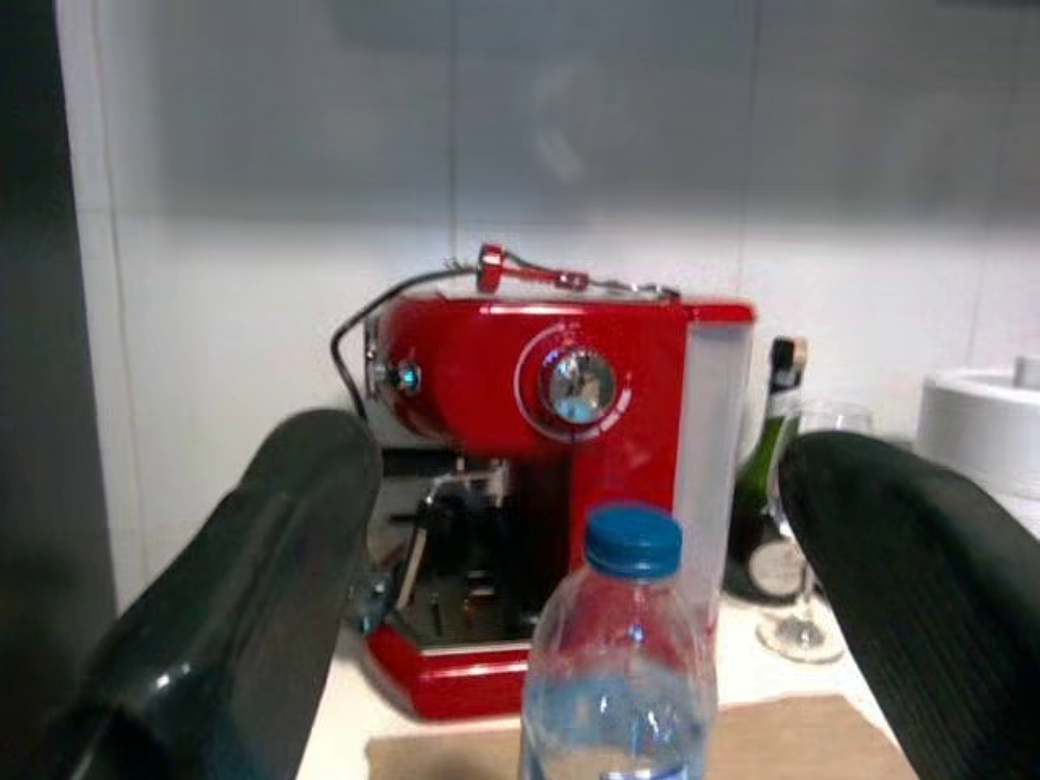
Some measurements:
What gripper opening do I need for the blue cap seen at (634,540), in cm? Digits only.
2.8
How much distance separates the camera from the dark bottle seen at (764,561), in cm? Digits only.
55.8
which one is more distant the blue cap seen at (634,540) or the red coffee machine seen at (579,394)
red coffee machine
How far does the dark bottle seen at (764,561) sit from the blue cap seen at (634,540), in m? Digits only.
0.419
